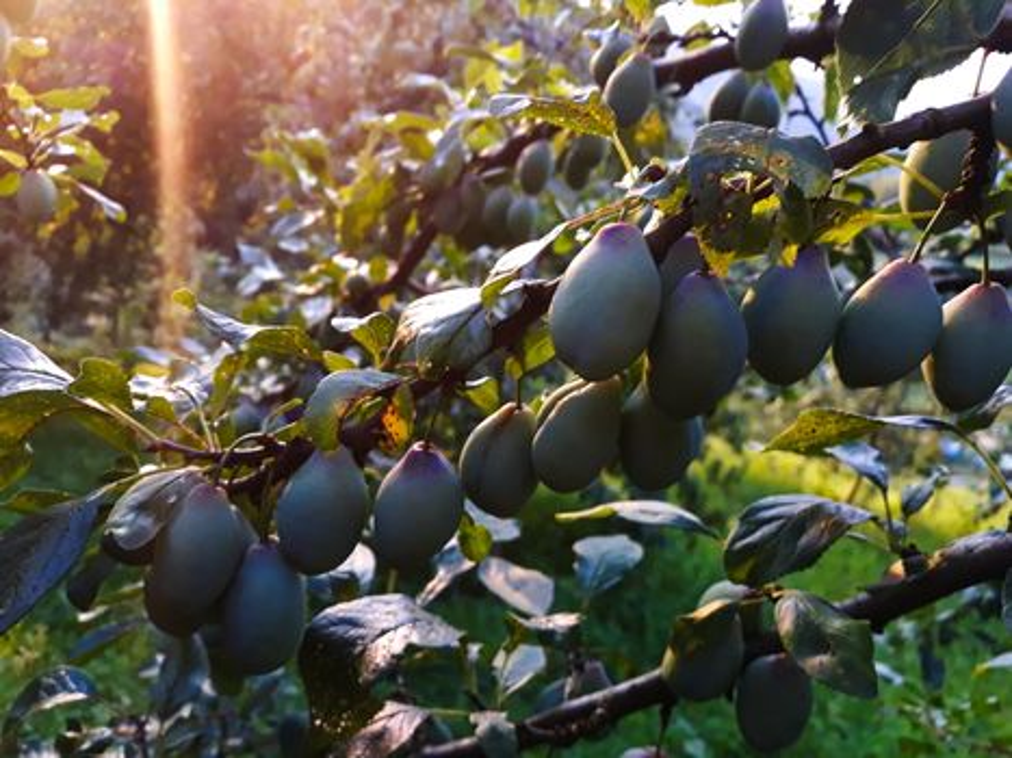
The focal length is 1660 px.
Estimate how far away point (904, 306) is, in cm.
45.1
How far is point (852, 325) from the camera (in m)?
0.458
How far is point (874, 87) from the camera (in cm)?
41.5
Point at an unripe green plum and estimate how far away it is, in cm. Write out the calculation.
Pixel: (605, 304)
Endpoints: (584, 377), (629, 224)
Apparent size = √((629 − 584)² + (377 − 224)²) = 159 px
True size ≈ 4.1 cm
Distance from the camera = focal length × true size / apparent size = 1660 × 4.1 / 159 = 42.8 cm
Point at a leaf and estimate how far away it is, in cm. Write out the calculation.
Pixel: (841, 429)
Endpoints: (766, 447), (952, 425)
Apparent size = √((952 − 766)² + (447 − 425)²) = 187 px
True size ≈ 6.1 cm
Distance from the camera = focal length × true size / apparent size = 1660 × 6.1 / 187 = 54.1 cm
